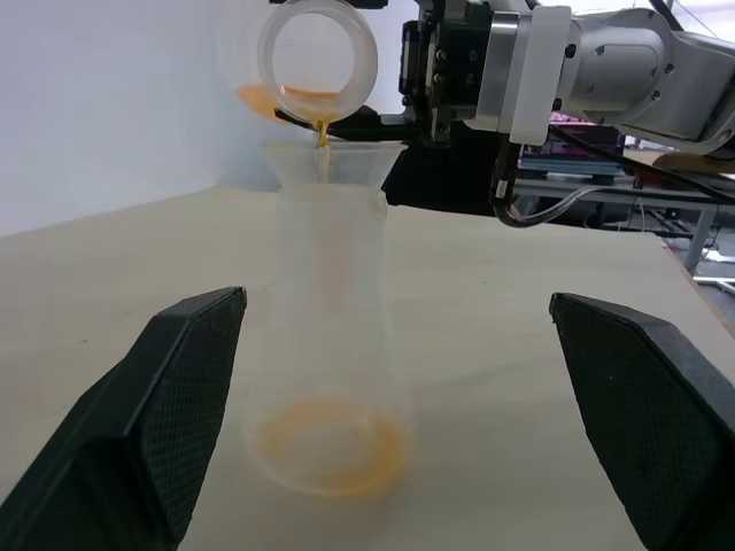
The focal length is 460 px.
the spot at 541,139 camera depth	203 mm.
estimated depth of the spot at 709,111	236 mm.
the spot at 649,338 depth	70 mm.
depth to the spot at 440,76	213 mm.
the spot at 211,305 z distance from camera	82 mm.
the spot at 649,338 to the spot at 440,76 dist	178 mm.
the spot at 677,129 depth estimate	240 mm.
